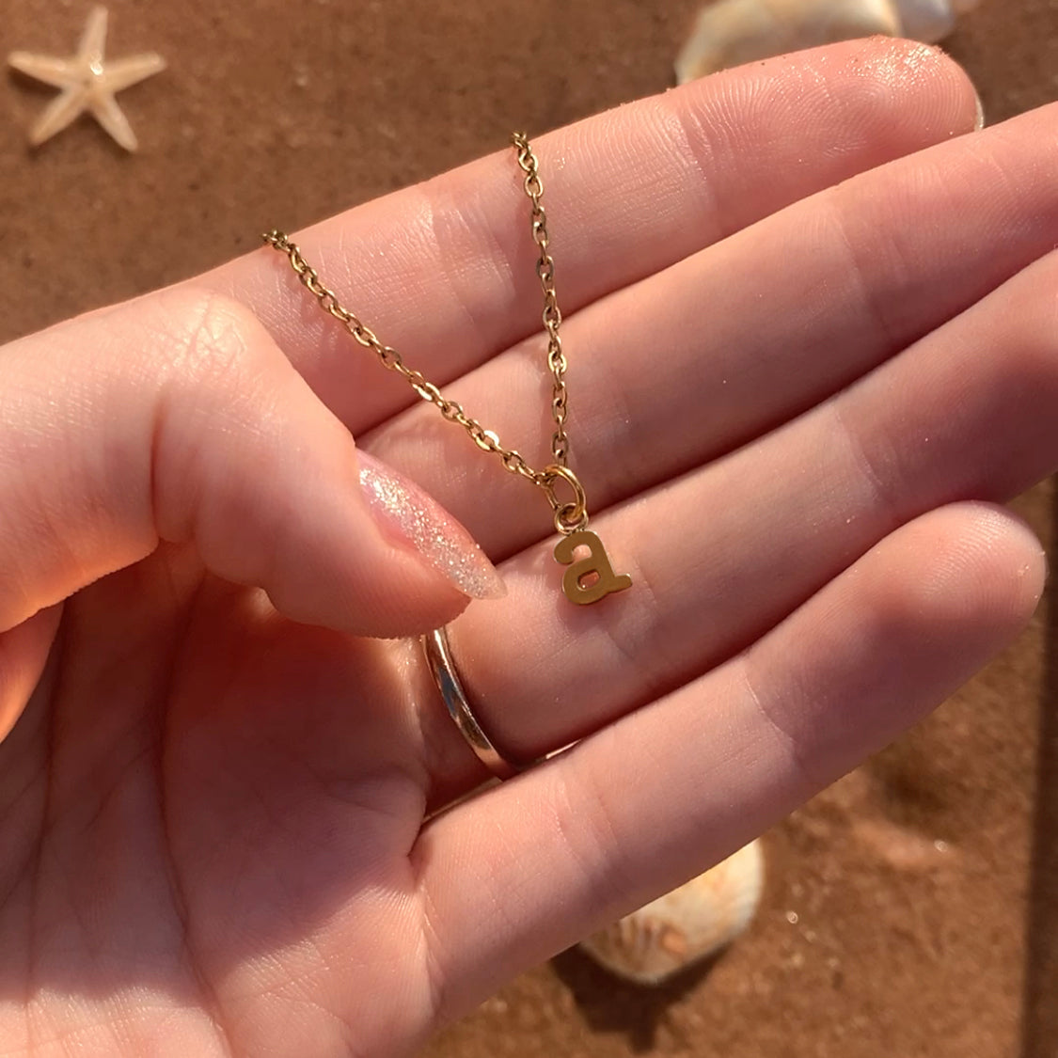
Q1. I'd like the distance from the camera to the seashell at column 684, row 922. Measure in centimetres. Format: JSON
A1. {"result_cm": 24.5}

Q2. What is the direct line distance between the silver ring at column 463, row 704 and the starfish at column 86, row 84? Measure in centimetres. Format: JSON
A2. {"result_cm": 12.2}

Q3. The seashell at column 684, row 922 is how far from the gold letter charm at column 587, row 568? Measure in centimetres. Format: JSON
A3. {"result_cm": 7.4}

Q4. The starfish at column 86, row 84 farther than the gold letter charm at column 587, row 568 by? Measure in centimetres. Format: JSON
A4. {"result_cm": 6.0}

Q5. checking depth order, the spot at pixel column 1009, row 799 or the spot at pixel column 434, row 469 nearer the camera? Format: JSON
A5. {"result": "spot at pixel column 434, row 469"}

